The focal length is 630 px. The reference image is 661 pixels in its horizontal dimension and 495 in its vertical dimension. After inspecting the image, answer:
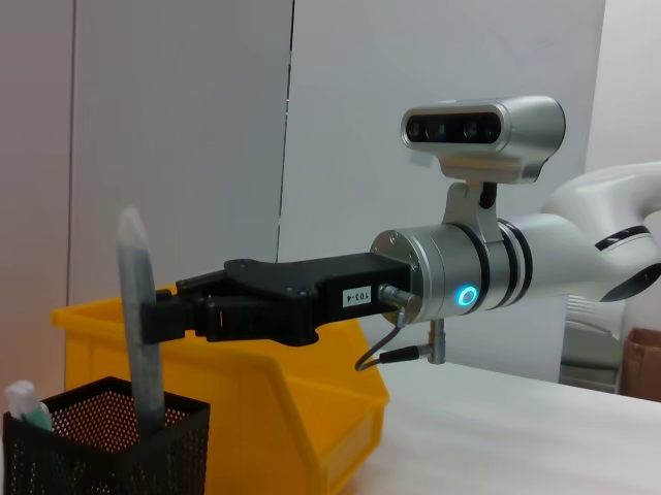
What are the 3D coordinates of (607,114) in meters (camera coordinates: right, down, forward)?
(1.237, -0.592, 2.766)

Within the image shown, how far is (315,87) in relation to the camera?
87.8 cm

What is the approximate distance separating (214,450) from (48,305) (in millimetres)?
211

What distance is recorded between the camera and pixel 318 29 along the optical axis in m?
0.871

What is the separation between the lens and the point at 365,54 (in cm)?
85.5

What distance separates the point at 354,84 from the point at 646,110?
2319 mm

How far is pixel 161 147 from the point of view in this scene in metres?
0.642

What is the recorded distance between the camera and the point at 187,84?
672 millimetres

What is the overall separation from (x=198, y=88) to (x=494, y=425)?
468mm

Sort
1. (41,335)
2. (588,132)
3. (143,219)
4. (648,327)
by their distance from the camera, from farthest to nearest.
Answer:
(648,327), (588,132), (143,219), (41,335)

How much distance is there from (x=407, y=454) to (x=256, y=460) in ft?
0.609

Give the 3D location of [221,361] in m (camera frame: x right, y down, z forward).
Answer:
(-0.065, 0.071, 0.401)

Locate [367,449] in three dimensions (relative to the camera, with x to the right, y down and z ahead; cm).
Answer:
(3.2, 14.8, 47.0)

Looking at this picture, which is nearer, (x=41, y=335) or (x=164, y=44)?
(x=41, y=335)

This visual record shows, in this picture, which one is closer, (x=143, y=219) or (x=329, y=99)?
(x=143, y=219)

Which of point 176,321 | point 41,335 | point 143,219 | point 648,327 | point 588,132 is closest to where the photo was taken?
point 176,321

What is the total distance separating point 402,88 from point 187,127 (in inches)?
12.29

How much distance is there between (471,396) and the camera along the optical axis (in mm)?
695

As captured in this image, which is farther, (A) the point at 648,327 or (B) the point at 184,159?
(A) the point at 648,327

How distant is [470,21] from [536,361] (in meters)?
0.448

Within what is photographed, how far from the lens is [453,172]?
1.190ft

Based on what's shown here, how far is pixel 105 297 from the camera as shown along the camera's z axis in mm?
590

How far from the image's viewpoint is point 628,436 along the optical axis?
2.024ft
